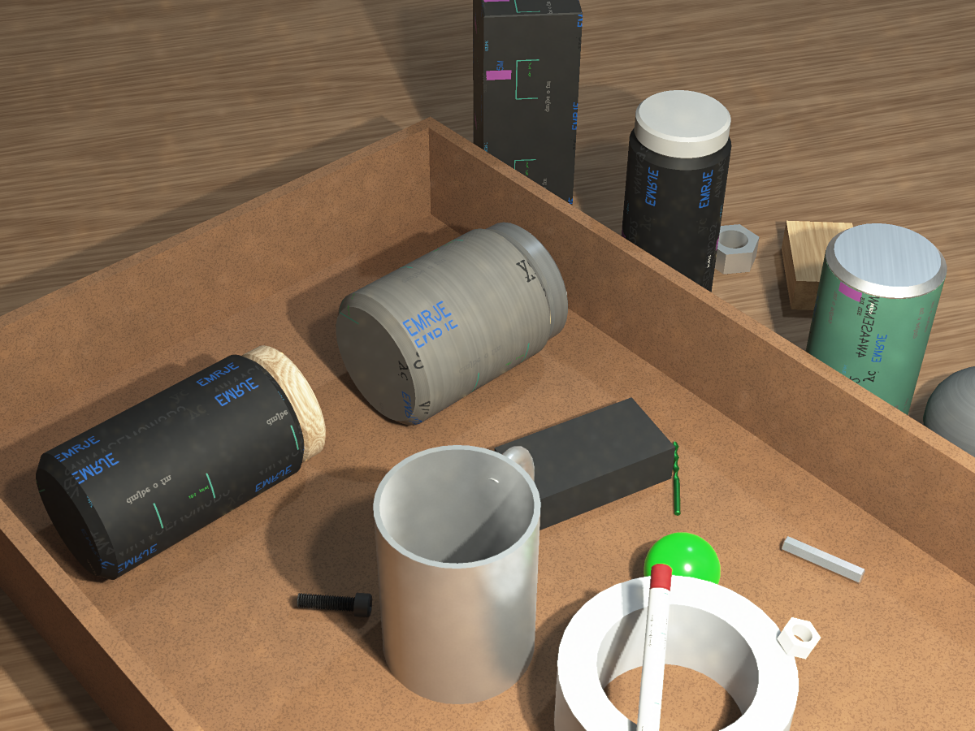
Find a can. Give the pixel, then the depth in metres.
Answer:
(877,308), 0.789 metres

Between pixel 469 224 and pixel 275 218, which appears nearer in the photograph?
pixel 275 218

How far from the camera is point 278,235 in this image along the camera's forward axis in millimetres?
939

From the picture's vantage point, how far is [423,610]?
679 millimetres

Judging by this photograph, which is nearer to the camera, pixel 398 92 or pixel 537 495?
pixel 537 495

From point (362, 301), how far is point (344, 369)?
0.090m

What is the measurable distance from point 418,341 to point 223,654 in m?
0.201

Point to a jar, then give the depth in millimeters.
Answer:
(179, 460), 757 millimeters

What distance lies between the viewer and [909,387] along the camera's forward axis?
83.8 centimetres

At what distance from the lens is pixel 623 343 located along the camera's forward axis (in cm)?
92.6

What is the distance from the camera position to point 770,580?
784mm

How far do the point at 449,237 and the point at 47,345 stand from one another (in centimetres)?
29.1

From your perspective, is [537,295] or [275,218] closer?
[537,295]

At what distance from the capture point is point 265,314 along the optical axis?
0.948 m

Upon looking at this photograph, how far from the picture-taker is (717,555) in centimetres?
79.7

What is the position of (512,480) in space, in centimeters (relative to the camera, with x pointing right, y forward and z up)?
(1.2, 70.9, -5.6)

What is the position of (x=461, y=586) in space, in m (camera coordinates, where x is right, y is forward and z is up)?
(-0.012, 0.663, -0.101)

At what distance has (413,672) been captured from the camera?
2.352 ft

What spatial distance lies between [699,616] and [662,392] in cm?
21.1
